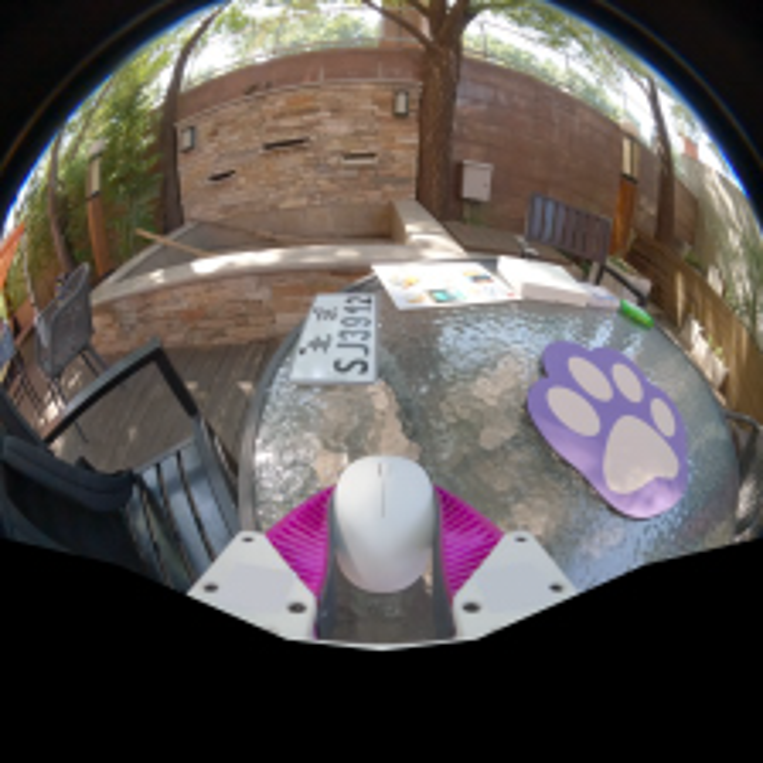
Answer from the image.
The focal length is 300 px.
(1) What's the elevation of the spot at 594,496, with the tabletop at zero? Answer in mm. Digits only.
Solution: 0
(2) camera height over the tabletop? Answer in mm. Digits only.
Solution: 197
